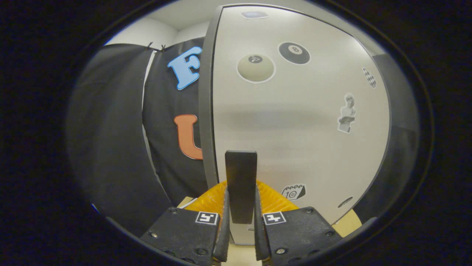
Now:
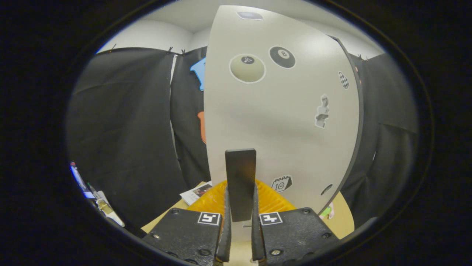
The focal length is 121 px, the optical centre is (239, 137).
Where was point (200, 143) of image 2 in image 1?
[179, 152]
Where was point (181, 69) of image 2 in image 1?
[159, 66]
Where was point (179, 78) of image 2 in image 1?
[154, 76]
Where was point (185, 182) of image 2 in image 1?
[168, 197]
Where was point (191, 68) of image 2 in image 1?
[169, 65]
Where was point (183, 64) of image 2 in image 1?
[161, 60]
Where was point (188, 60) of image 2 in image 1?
[167, 56]
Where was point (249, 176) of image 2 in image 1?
moved
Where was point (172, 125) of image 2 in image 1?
[146, 132]
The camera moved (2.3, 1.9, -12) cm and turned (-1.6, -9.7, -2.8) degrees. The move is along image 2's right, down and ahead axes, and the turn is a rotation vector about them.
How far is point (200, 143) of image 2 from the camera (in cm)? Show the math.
Same point in image 1: (179, 152)
Lens distortion: too large to triangulate
Depth ≈ 87.8 cm
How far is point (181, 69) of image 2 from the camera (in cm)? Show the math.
Same point in image 1: (159, 66)
Lens distortion: too large to triangulate
Depth ≈ 82.4 cm
